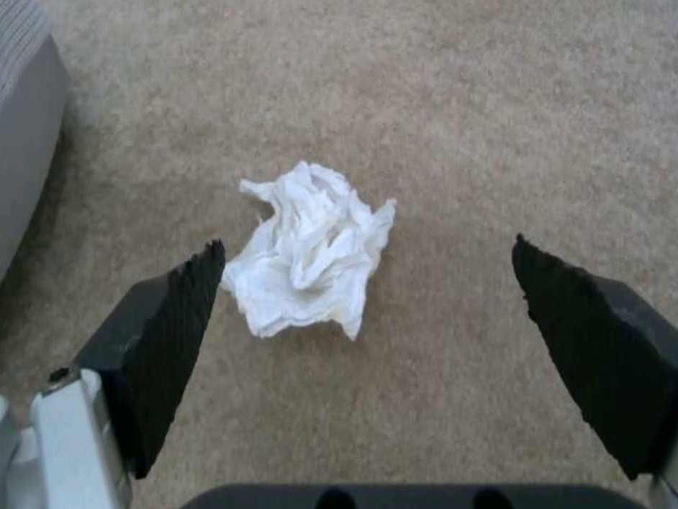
Q1. The tissue located at (311,249) further away than the surface at (550,25)? (Y/N)
A1. N.

Q2. Check: the surface at (403,108) nearer than 0.6 m to camera? (Y/N)
A2. Y.

Q3. Is the surface at (226,307) more in the foreground than the surface at (338,282)? (Y/N)
A3. N.

Q4. Given the surface at (502,144) and the surface at (564,463), return the one closer to the camera.
A4. The surface at (564,463).

